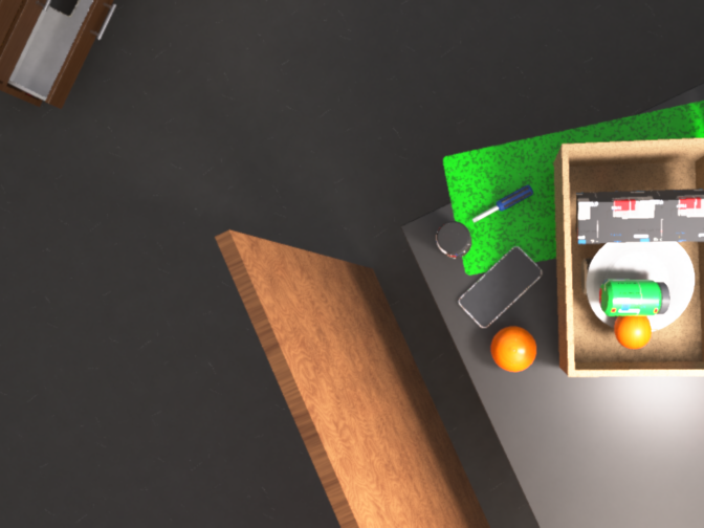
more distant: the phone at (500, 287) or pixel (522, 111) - Pixel (522, 111).
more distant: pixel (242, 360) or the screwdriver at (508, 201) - Pixel (242, 360).
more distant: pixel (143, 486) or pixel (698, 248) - Pixel (143, 486).
